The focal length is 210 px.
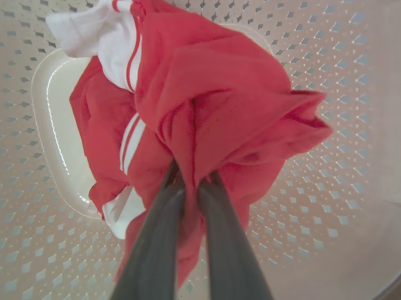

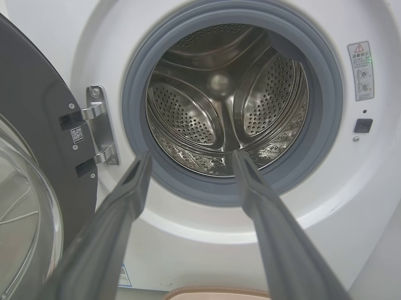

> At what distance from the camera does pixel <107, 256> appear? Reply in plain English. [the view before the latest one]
18.3 centimeters, roughly.
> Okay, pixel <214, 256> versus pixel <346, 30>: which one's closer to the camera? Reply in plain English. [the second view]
That's pixel <346, 30>.
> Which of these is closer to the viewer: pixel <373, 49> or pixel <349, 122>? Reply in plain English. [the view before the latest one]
Going with pixel <373, 49>.
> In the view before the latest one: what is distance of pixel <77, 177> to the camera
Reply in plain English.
Pixel <77, 177> sits about 22.6 centimeters away.
